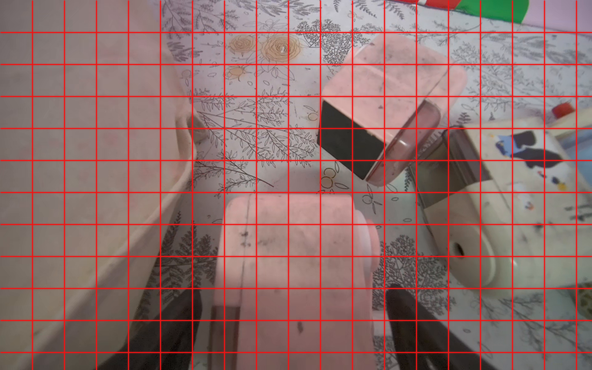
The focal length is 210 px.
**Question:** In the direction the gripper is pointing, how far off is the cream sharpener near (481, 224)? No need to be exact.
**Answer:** 22 millimeters

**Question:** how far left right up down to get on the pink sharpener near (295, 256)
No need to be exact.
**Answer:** 1 millimeter right and 24 millimeters up

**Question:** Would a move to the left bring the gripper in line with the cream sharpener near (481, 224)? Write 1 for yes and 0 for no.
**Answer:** 0

